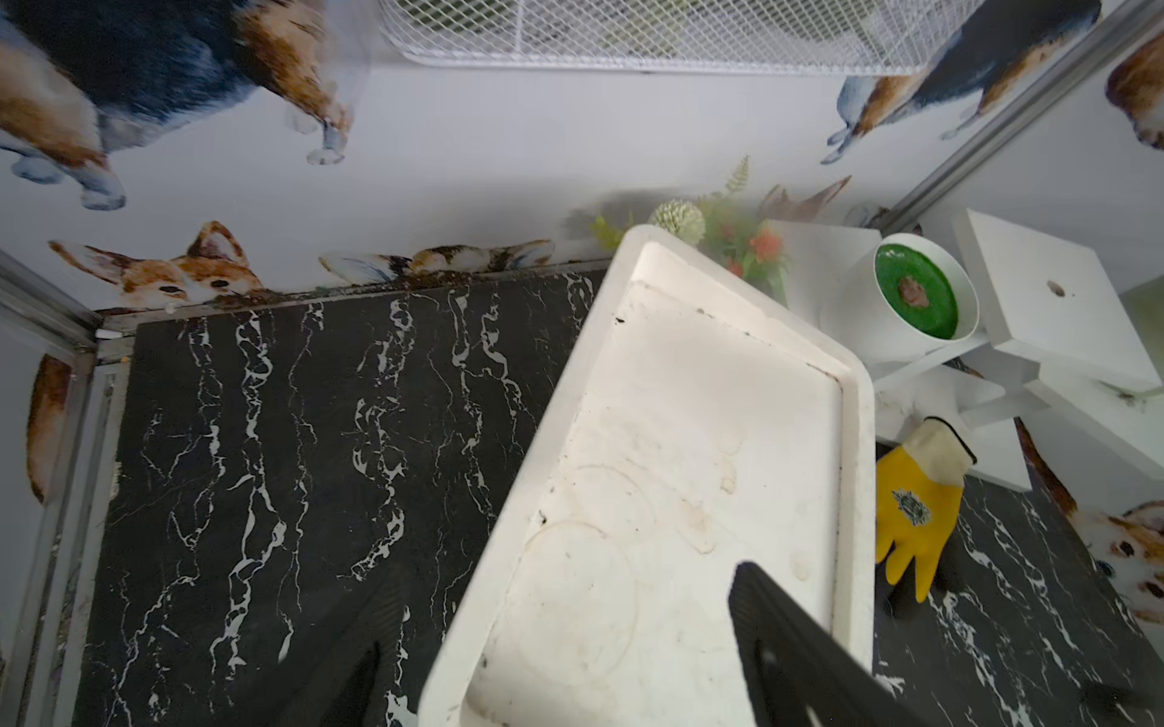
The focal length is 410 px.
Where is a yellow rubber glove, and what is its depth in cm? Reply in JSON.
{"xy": [923, 471], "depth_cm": 51.6}
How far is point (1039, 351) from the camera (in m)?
0.344
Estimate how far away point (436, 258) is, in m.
0.526
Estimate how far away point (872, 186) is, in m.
0.641
